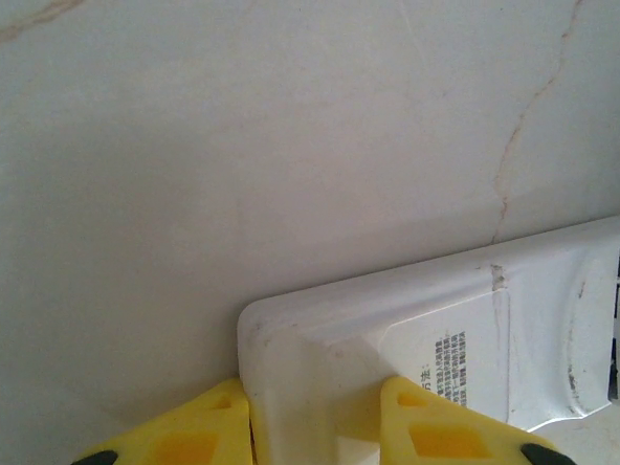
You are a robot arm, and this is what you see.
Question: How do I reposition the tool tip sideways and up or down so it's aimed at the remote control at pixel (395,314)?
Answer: 15 mm right and 24 mm up

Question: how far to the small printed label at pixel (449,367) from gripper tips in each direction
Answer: 30 mm right, 8 mm up and 3 mm forward

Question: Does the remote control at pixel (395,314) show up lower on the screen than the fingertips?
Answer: no

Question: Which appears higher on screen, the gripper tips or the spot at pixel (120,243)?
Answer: the spot at pixel (120,243)

